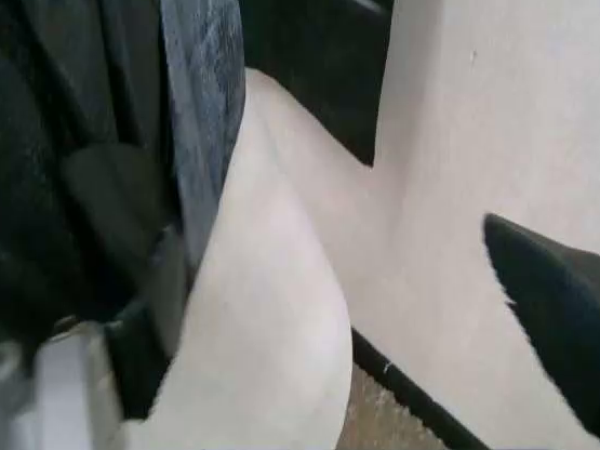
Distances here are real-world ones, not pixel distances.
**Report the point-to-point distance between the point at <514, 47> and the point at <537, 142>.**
2.6 inches

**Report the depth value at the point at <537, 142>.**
12.1 inches

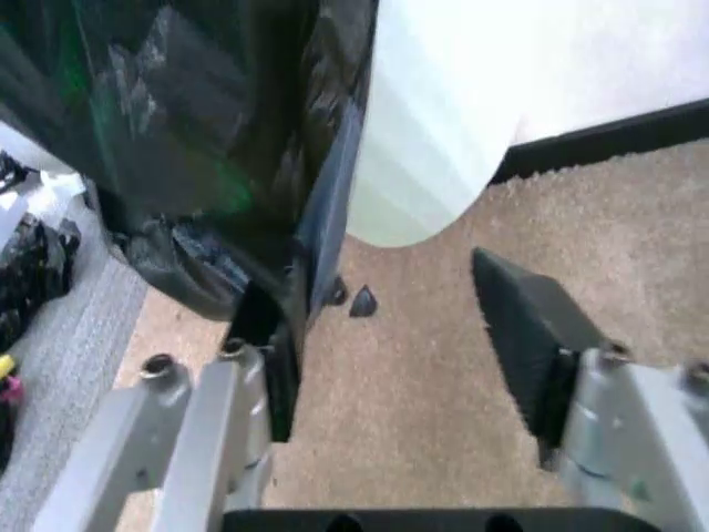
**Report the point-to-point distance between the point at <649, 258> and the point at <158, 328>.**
33.4 inches

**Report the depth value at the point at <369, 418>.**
19.5 inches

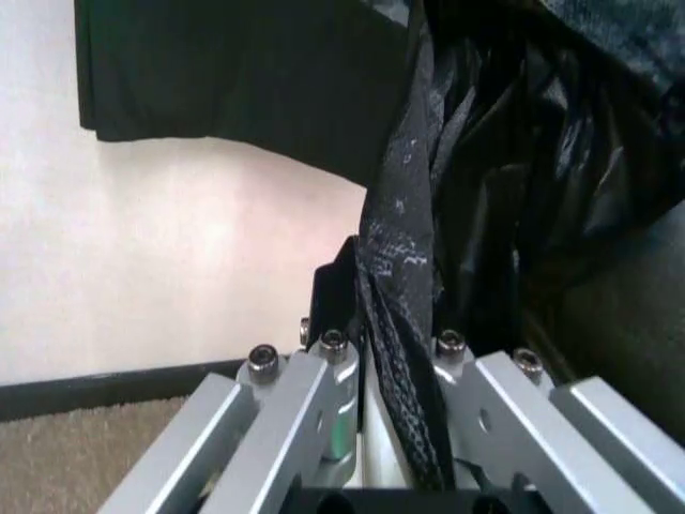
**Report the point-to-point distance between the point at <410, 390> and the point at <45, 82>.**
12.0 inches

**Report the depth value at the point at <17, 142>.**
10.4 inches

